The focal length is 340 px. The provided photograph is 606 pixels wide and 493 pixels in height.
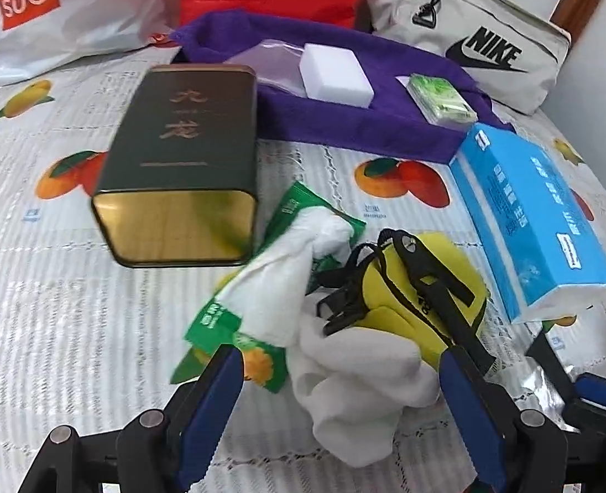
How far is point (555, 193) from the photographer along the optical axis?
0.666 ft

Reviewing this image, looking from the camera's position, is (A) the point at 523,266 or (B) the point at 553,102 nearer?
(A) the point at 523,266

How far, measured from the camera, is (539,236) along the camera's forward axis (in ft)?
0.58

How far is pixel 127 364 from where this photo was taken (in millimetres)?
145

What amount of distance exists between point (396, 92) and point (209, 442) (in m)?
0.37

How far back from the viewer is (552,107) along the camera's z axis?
57.0 centimetres

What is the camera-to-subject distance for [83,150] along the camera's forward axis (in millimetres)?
220

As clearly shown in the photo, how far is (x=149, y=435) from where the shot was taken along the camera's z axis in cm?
6.7

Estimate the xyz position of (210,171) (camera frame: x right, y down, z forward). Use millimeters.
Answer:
(-41, -33, 144)

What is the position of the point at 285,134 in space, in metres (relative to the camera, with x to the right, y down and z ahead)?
(-0.015, -0.087, 0.255)

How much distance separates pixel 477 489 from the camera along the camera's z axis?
0.429 ft

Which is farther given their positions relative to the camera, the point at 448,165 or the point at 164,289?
the point at 448,165

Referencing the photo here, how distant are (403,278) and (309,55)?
9.13 inches

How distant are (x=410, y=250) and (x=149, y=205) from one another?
13.5 centimetres

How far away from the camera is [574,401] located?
133mm

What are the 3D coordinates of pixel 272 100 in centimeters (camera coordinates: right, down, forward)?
(-2.4, -10.6, 23.2)

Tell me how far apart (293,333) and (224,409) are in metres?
0.06

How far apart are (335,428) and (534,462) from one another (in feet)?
0.27

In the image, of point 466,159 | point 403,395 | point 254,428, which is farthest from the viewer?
point 466,159

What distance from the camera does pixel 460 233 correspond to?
0.24 metres

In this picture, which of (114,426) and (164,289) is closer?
(114,426)

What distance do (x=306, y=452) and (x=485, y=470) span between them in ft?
0.31

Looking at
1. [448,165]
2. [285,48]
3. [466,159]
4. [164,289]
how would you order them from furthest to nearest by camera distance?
[285,48], [448,165], [466,159], [164,289]
